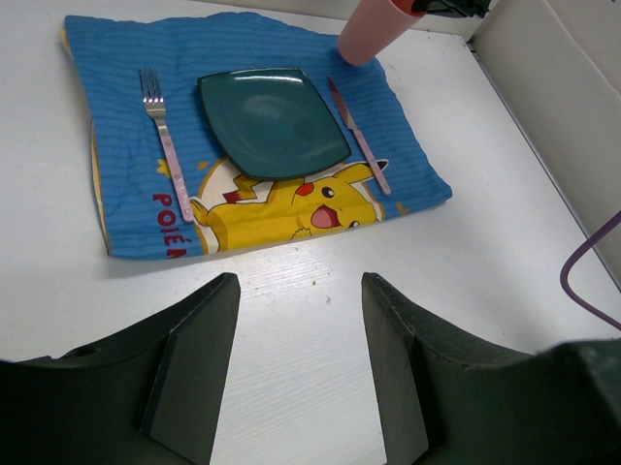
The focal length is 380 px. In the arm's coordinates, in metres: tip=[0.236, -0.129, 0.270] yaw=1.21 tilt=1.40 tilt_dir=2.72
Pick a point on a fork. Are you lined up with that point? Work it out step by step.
Fork: at (149, 79)
Spot straight below the gripper: (213, 376)
Error right in the image ≈ -0.124 m
Error up in the image ≈ 0.342 m
Image right, in the arm's axes = (cos(yaw), sin(yaw)) = (cos(1.21), sin(1.21)) = (0.353, 0.936)
Image up, in the arm's axes = (-sin(yaw), cos(yaw)) = (-0.936, 0.353)
Move = error right × image right + error up × image up = -0.124 × (0.353, 0.936) + 0.342 × (-0.936, 0.353) = (-0.364, 0.005) m
Goal = tip + move = (0.236, -0.129) + (-0.364, 0.005) = (-0.128, -0.124) m
Distance to move = √((-0.364)² + 0.005²) = 0.364 m
Lined up (within 0.02 m)? 0.364 ≥ 0.02, so no
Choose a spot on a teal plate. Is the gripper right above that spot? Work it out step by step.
Teal plate: at (273, 123)
Spot straight below the gripper: (213, 376)
Error right in the image ≈ 0.038 m
Error up in the image ≈ 0.327 m
Image right, in the arm's axes = (cos(yaw), sin(yaw)) = (cos(1.21), sin(1.21)) = (0.353, 0.936)
Image up, in the arm's axes = (-sin(yaw), cos(yaw)) = (-0.936, 0.353)
Move = error right × image right + error up × image up = 0.038 × (0.353, 0.936) + 0.327 × (-0.936, 0.353) = (-0.293, 0.151) m
Goal = tip + move = (0.236, -0.129) + (-0.293, 0.151) = (-0.057, 0.022) m
Distance to move = √((-0.293)² + 0.151²) = 0.330 m
Lined up (within 0.02 m)? 0.330 ≥ 0.02, so no
